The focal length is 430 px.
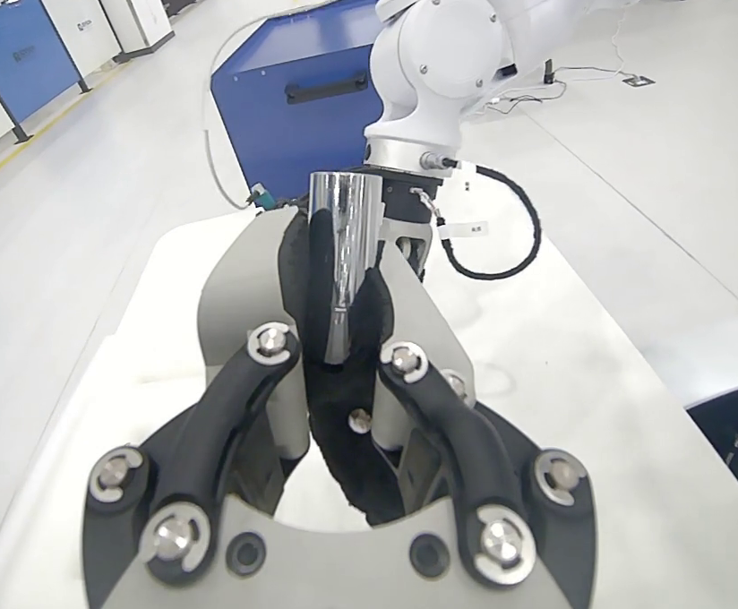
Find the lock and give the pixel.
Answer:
(345, 221)

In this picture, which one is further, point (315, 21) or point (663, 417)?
point (315, 21)

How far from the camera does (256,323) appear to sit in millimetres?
94

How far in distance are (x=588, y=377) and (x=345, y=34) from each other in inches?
28.02

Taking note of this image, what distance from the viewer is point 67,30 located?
159.44 inches

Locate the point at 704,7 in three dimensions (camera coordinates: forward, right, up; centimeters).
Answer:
(288.9, 248.7, 216.0)

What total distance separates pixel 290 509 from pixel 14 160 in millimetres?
4144

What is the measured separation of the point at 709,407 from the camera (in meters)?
0.650

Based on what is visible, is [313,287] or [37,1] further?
[37,1]

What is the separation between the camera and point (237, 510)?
6.6 centimetres

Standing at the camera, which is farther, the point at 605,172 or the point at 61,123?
the point at 61,123

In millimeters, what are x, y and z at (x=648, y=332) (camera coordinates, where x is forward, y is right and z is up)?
(1167, 737, -74)

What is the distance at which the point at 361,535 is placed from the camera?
0.211 feet

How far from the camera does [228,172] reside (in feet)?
7.351

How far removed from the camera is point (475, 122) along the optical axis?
7.198ft

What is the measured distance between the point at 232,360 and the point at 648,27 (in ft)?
12.643

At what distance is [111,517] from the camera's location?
0.213 feet

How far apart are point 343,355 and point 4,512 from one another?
145.1cm
